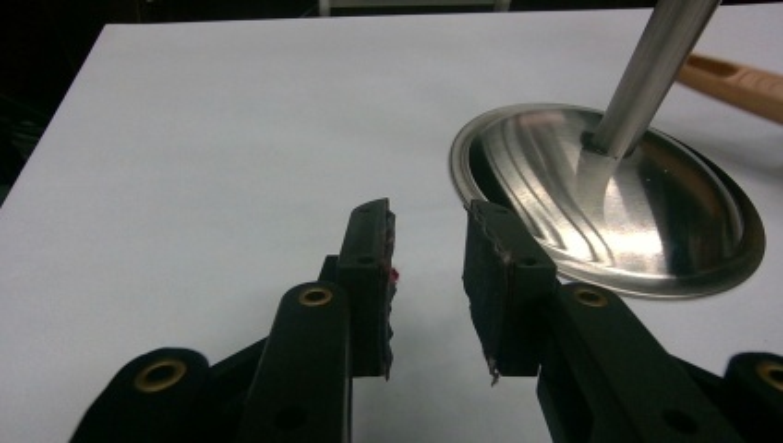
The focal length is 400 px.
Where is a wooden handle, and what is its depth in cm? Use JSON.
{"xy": [737, 83], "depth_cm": 19.3}
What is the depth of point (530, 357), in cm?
7.8
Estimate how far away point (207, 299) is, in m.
0.137
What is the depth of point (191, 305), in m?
0.136
